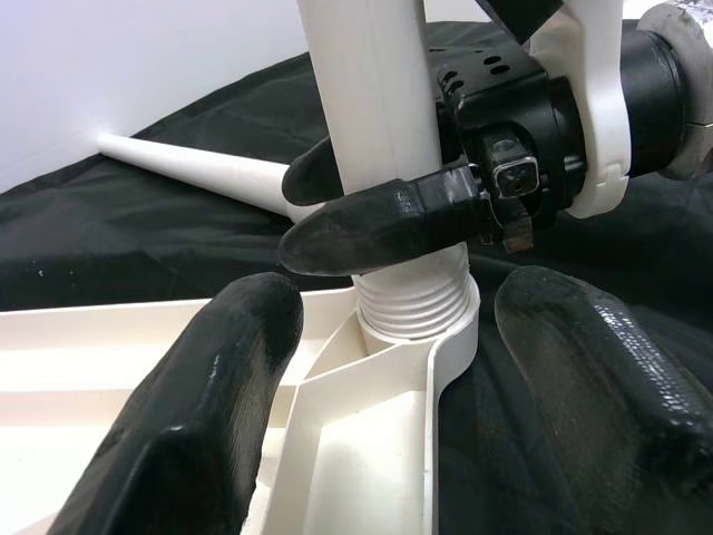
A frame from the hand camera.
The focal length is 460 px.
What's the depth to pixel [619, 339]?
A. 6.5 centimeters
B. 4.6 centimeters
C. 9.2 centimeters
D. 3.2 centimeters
A
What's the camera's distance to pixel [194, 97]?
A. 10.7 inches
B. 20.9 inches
B
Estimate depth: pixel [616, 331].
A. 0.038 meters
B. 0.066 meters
B
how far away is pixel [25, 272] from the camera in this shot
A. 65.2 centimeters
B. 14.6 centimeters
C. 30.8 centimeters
C
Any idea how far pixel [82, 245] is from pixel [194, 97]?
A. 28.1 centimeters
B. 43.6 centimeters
A
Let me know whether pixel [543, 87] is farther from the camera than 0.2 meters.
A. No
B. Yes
A
